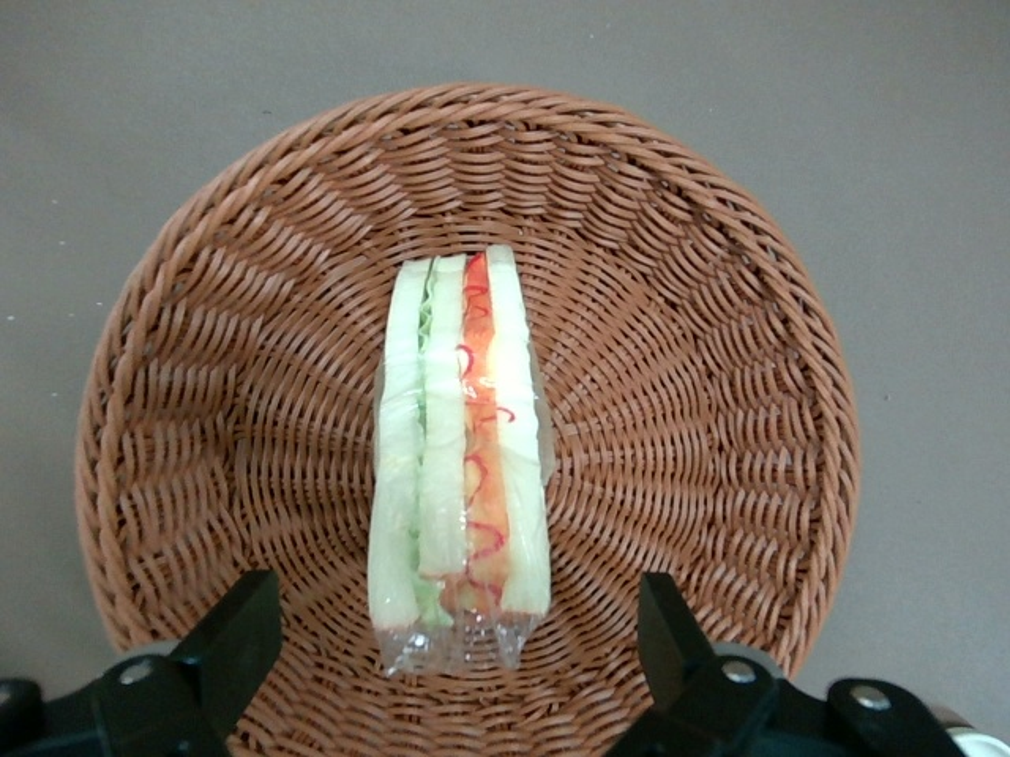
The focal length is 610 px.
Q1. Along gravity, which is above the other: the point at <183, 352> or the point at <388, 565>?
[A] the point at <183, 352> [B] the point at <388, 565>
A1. B

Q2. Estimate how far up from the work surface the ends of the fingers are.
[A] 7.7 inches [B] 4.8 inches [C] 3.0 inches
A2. B

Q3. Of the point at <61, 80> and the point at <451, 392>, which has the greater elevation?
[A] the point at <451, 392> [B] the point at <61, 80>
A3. A

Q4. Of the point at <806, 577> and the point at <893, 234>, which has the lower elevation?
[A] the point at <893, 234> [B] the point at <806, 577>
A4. A

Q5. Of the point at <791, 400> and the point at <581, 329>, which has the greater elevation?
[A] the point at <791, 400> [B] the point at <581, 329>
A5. A

